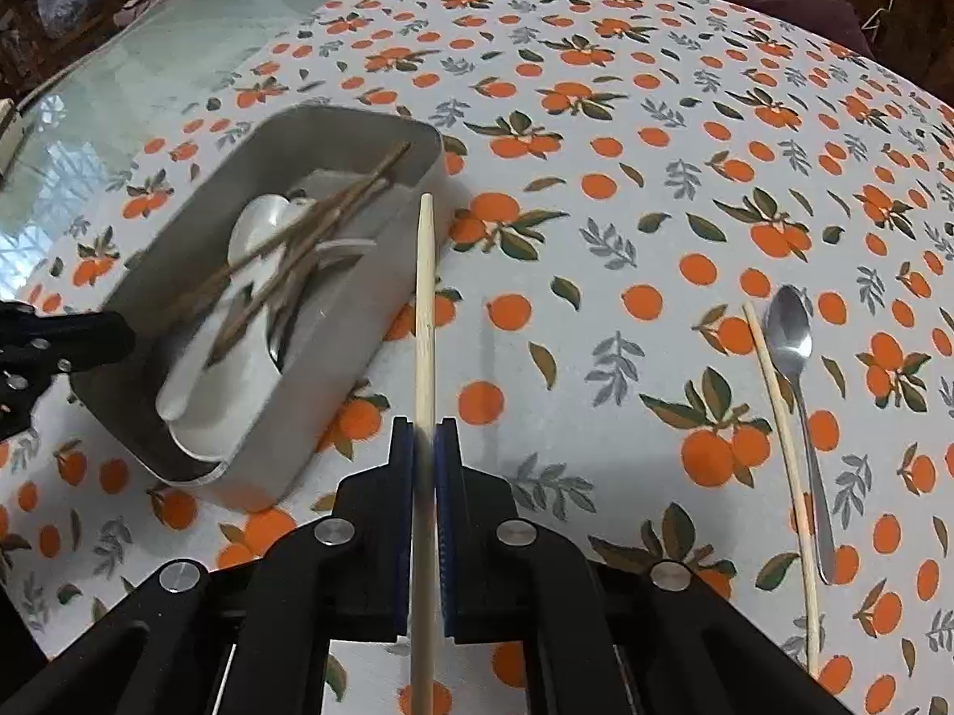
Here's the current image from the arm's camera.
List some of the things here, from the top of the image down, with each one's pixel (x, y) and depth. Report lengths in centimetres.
- white spoon: [264, 215]; 27.8 cm
- metal spoon: [788, 337]; 19.7 cm
- white spoon: [225, 399]; 21.8 cm

